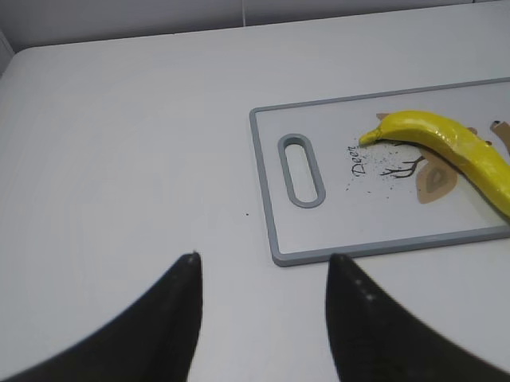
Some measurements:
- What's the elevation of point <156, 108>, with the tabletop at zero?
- It's 0 mm up.
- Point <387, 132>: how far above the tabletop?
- It's 24 mm up.
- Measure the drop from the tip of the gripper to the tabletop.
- The tips are 232 mm up.
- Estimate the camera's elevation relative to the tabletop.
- The camera is at 345 mm.
